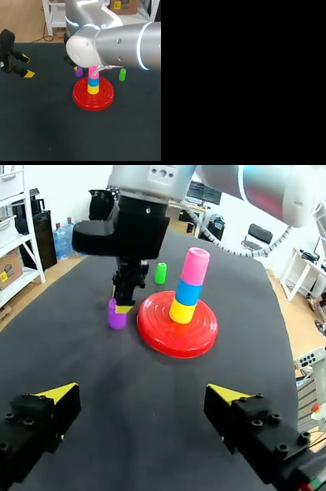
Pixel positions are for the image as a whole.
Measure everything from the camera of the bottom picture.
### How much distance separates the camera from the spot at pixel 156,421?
approx. 232 millimetres

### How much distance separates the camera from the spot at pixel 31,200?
approx. 1004 millimetres

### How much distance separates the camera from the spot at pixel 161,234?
approx. 193 millimetres

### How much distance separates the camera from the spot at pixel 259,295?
approx. 536 millimetres

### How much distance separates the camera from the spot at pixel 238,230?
approx. 2149 millimetres

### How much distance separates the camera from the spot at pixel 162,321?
approx. 338 millimetres

